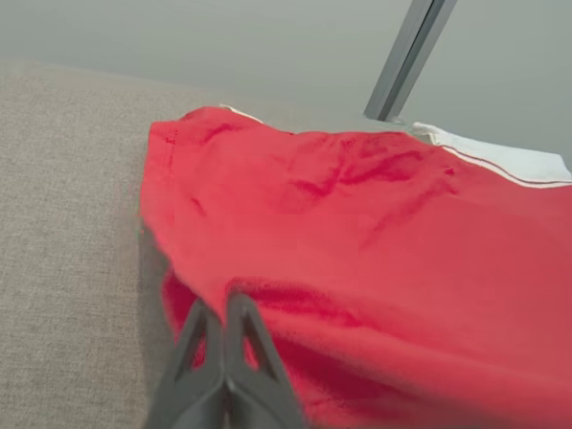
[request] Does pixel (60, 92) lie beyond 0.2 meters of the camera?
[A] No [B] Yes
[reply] [B] Yes
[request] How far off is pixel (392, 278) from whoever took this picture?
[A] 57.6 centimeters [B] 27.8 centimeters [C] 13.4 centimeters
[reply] [B] 27.8 centimeters
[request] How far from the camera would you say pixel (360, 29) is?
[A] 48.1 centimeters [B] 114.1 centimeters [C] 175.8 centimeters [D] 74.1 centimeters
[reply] [D] 74.1 centimeters
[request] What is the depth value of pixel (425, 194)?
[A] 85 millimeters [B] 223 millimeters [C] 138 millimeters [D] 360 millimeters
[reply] [D] 360 millimeters
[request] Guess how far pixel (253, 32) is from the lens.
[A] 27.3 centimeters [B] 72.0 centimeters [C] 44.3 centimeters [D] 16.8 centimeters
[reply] [B] 72.0 centimeters
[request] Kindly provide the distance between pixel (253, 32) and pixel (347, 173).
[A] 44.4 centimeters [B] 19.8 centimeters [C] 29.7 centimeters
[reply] [A] 44.4 centimeters
